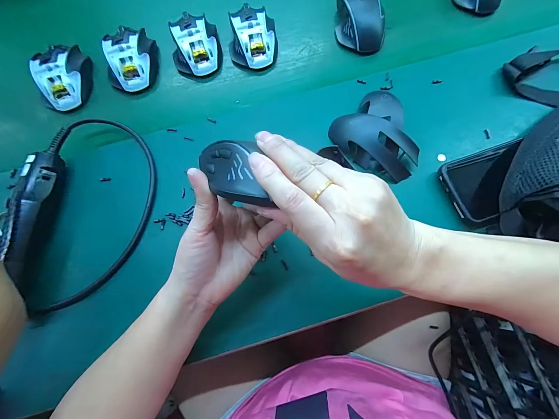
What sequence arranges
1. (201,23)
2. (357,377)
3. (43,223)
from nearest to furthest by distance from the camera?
(43,223) → (357,377) → (201,23)

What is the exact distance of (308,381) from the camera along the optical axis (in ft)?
1.14

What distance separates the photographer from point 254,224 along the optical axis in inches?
9.70

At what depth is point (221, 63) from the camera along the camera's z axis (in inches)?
16.26

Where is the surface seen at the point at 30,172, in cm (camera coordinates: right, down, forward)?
(-30.2, -4.5, 31.5)

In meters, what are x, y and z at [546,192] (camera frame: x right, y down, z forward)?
(0.256, -0.016, 0.250)

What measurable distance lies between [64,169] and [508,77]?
61.9 centimetres

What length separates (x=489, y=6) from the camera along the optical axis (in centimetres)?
41.3

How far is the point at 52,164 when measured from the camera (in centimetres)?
33.0

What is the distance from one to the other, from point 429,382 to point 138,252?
0.44m

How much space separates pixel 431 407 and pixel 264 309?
0.26 meters

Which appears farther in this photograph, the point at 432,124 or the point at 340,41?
the point at 340,41

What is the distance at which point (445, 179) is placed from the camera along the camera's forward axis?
0.32m

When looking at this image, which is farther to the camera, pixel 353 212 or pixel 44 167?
pixel 44 167

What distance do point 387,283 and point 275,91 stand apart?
0.33 metres

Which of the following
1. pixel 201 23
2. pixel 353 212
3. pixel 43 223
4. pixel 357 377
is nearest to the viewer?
pixel 353 212

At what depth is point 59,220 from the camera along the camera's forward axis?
0.33 metres

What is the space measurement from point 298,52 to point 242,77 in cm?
9.7

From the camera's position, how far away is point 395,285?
177mm

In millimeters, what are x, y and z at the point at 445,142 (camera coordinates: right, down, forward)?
(226, -91, 354)

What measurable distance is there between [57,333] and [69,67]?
36.5cm

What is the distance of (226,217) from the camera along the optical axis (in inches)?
9.71

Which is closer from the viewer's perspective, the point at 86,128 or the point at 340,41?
the point at 86,128
